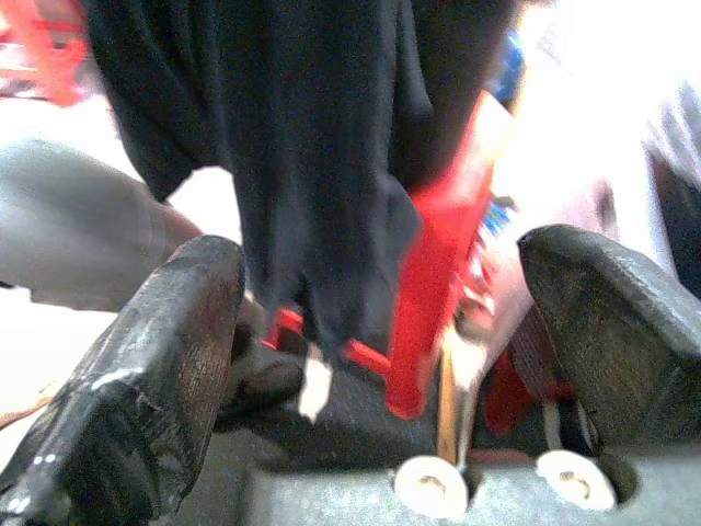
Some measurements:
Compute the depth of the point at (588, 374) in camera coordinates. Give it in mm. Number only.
81
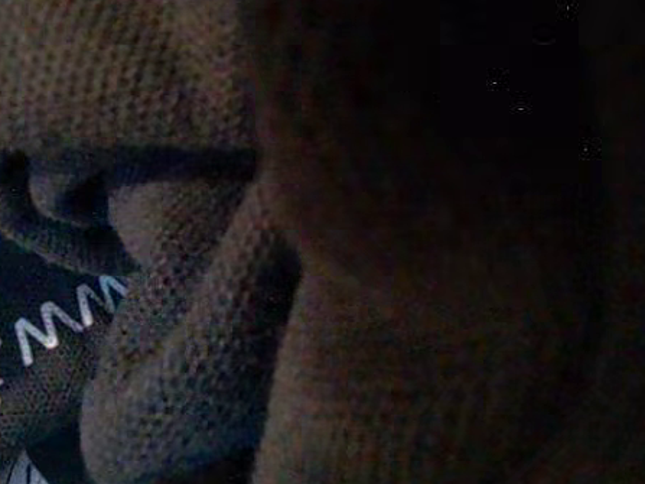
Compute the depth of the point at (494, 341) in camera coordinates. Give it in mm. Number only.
64
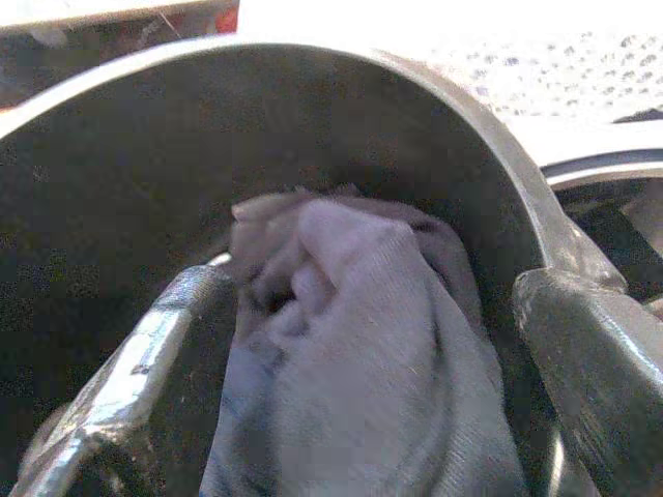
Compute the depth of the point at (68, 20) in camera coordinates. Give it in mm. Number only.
393
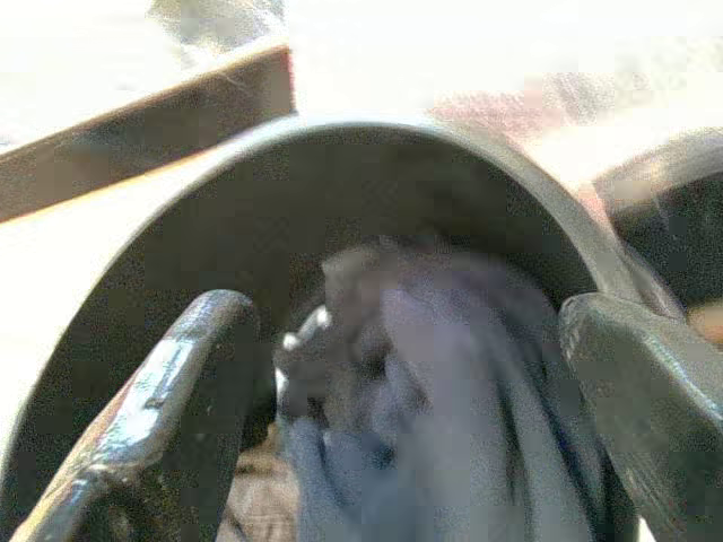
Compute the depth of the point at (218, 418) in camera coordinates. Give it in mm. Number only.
74
